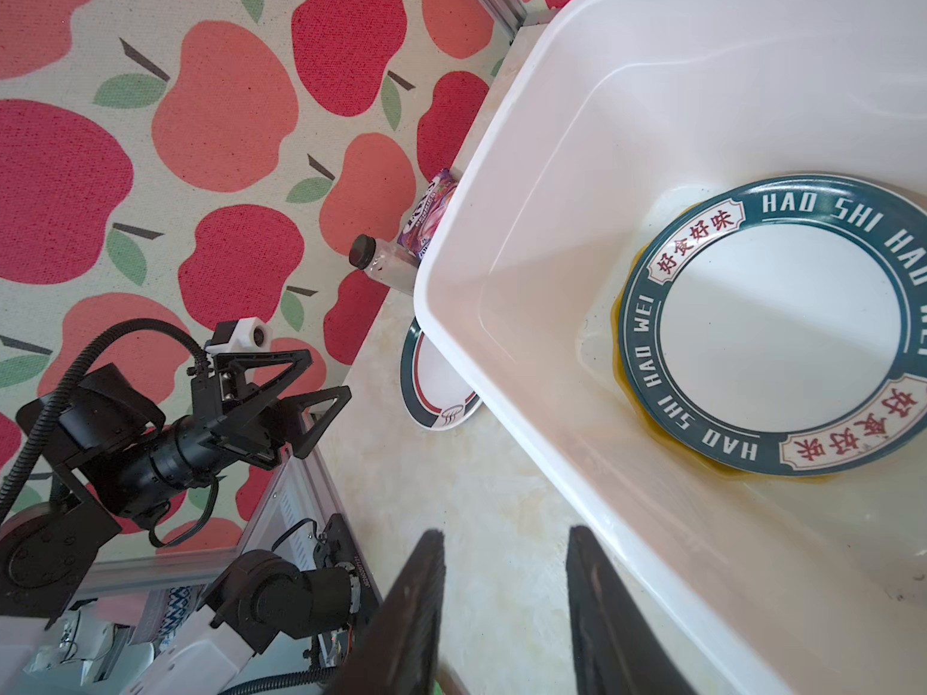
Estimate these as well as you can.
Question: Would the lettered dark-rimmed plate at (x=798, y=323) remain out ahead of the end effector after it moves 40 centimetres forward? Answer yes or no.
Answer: no

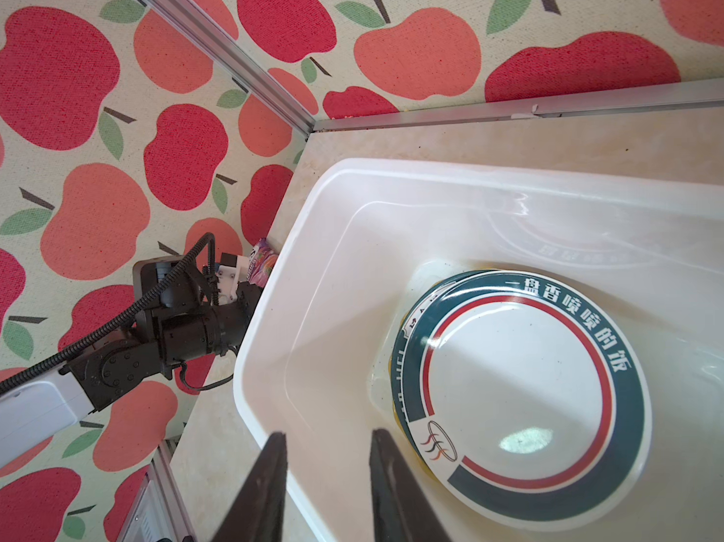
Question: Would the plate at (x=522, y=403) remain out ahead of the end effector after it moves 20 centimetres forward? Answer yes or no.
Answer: no

